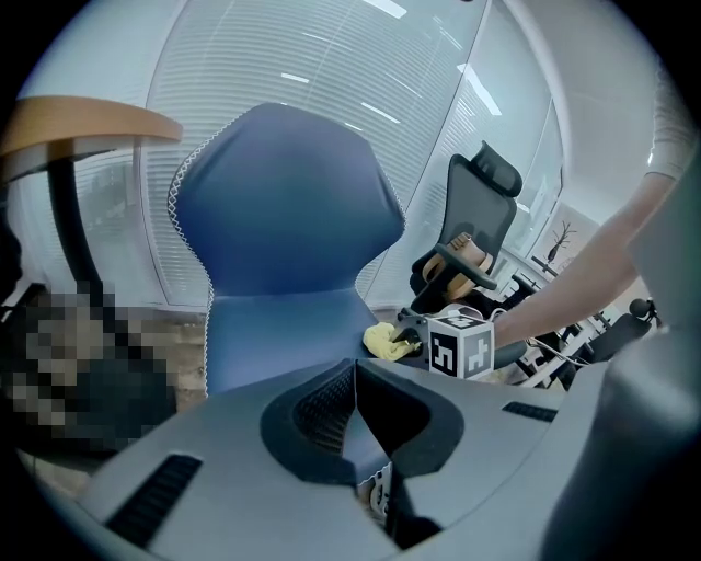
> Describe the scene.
A gripper's jaws point toward a blue chair in an office with glass partitions and blinds behind it. To the right, a person's arm reaches in near a cube with black-and-white markers and a crumpled yellow cloth. A black mesh office chair stands further back, and part of a round wooden tabletop shows on the left.
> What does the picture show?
It is a fisheye view over a gripper facing a blue chair in an office, with a person's arm and a marker cube at the right.
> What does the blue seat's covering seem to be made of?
It looks like smooth leather or imitation leather.
> For this image, determine the depth of the spot at pixel (x=329, y=316).
378 millimeters
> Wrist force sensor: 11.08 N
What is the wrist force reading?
The wrist force sensor reads 11.08 N.
